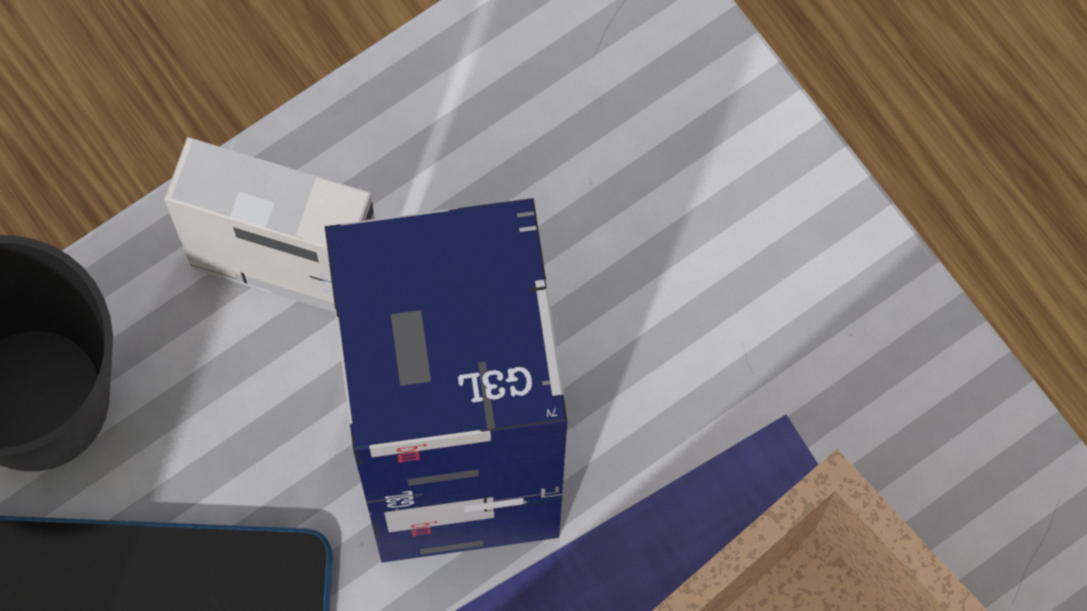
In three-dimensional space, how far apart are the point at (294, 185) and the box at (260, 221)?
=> ~18mm
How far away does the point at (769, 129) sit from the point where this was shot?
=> ~1131mm
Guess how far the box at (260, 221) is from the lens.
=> ~1025mm
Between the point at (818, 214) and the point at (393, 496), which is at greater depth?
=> The point at (818, 214)
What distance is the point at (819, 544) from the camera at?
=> ~1081mm
